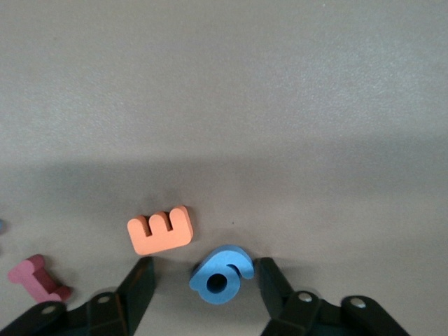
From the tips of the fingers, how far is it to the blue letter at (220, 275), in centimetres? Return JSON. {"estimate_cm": 1.5}
